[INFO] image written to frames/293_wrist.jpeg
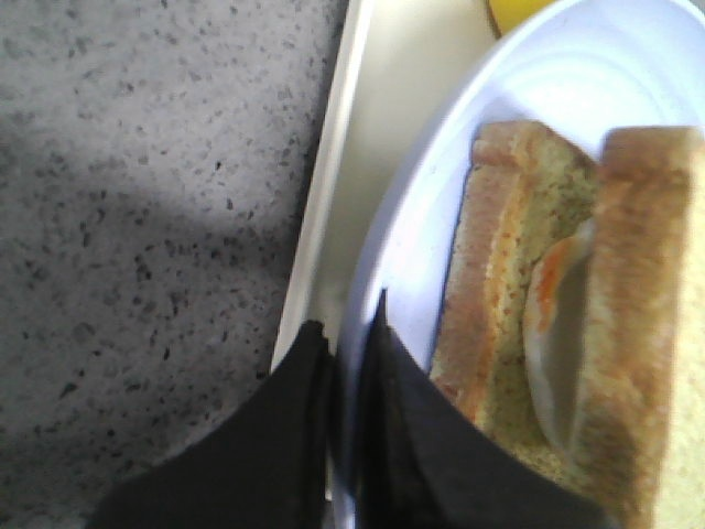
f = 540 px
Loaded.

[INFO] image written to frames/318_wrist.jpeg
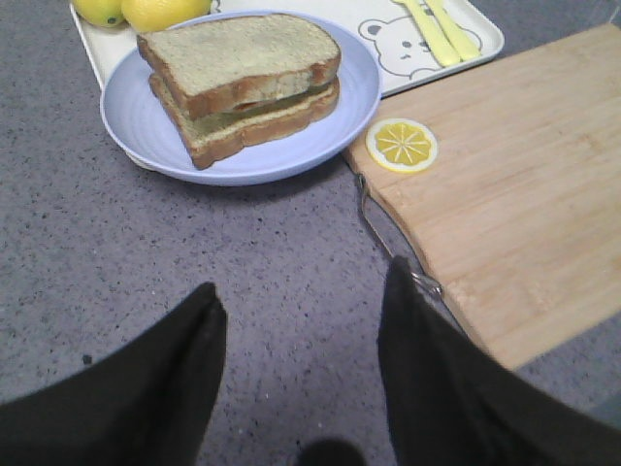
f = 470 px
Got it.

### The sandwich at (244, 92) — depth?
Around 33.6 centimeters

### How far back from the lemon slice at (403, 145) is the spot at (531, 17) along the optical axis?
Around 13.5 centimeters

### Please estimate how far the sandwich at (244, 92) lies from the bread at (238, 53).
Around 4.1 centimeters

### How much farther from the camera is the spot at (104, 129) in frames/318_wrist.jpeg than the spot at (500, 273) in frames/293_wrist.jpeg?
26.2 centimeters

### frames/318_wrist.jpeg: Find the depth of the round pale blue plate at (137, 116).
Around 39.6 centimeters

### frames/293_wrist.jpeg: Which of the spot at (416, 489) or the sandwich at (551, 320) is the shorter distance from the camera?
The spot at (416, 489)

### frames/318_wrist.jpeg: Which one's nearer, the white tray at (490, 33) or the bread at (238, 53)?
The bread

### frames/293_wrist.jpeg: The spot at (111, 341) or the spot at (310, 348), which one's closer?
The spot at (310, 348)

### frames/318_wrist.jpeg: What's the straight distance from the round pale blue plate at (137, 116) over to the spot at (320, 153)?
Around 17.0 centimeters

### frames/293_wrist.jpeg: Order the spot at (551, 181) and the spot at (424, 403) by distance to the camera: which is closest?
The spot at (424, 403)

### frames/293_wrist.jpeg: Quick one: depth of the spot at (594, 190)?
Around 16.4 centimeters

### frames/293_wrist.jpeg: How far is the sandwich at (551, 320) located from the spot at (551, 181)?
Around 4.0 centimeters

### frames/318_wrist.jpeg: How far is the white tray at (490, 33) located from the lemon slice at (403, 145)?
Around 19.4 centimeters

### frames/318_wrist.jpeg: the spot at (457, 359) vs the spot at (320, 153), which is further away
The spot at (320, 153)

